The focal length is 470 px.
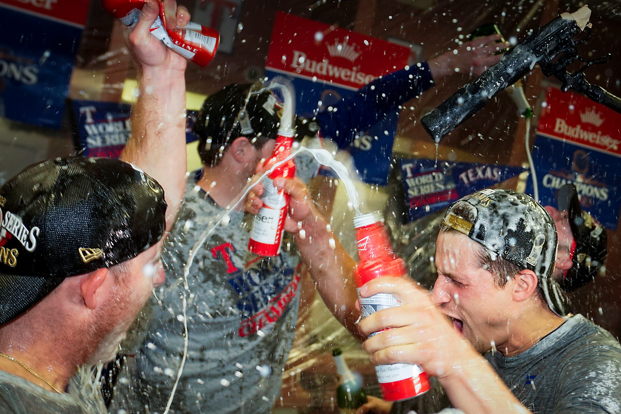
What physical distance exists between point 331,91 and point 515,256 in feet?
8.28

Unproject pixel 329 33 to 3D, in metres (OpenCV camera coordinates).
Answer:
(0.15, -1.37, 3.72)

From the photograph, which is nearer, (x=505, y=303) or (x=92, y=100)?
(x=505, y=303)

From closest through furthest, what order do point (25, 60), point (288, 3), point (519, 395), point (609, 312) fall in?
1. point (519, 395)
2. point (25, 60)
3. point (288, 3)
4. point (609, 312)

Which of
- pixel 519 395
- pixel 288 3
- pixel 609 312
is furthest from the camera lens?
pixel 609 312

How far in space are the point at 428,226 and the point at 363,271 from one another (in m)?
3.11

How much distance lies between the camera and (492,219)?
4.83 feet

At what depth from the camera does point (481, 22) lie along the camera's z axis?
3.83 meters

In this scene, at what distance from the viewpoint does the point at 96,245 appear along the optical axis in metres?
1.02

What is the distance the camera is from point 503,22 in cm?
397

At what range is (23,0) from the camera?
3.05m

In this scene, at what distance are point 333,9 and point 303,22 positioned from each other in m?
0.32

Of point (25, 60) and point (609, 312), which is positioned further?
point (609, 312)

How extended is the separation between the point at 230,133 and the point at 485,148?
288 cm

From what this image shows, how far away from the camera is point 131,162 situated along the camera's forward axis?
161 cm

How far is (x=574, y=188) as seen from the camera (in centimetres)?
339

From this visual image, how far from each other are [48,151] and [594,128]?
186 inches

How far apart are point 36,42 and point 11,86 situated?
33 cm

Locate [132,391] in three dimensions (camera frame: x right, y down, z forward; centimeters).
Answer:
(-73, 76, 193)

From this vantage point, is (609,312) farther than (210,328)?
Yes

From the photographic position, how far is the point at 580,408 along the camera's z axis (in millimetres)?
1144

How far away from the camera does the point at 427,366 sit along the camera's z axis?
1.07 m

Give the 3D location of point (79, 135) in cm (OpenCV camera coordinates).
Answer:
(-154, -48, 315)
